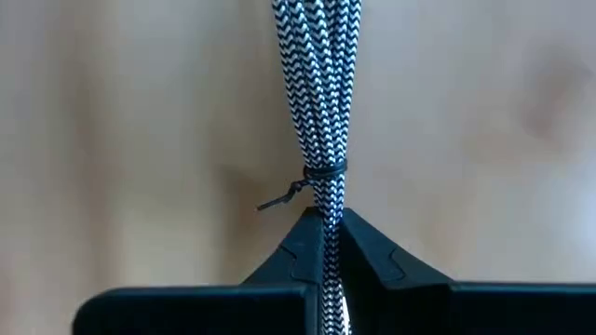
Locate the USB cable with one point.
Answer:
(317,93)

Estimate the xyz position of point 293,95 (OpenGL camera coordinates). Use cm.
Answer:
(-0.3, 2.2, -9.3)

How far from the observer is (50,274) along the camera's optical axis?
0.123 meters

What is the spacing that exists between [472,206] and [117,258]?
0.472 ft

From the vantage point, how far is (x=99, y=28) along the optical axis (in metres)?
0.098

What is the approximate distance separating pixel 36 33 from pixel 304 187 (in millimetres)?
103

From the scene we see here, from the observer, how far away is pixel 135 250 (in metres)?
0.120

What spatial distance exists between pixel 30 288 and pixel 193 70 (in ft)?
0.380

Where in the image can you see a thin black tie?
(320, 172)

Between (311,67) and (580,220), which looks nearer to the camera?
(311,67)

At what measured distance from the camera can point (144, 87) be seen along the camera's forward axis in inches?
4.07

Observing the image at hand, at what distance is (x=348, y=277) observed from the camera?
0.081m

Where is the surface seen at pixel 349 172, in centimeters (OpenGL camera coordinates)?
(1.7, -0.2, -11.3)

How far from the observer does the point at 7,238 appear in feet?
0.387

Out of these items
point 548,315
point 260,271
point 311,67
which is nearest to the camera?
point 548,315

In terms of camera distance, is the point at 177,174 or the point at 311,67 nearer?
the point at 311,67

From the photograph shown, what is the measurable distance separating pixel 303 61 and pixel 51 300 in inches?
5.62

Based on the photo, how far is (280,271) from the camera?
0.205 feet

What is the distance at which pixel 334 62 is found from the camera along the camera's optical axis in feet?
0.300
